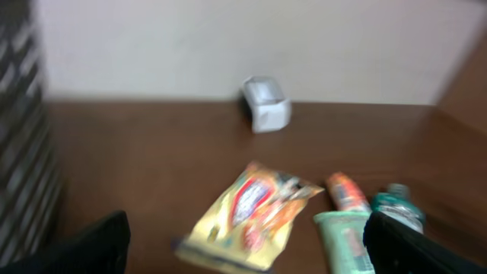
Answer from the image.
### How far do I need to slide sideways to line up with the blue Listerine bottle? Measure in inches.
My estimate is 9.4 inches right.

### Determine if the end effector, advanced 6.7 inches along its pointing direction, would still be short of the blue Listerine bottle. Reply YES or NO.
YES

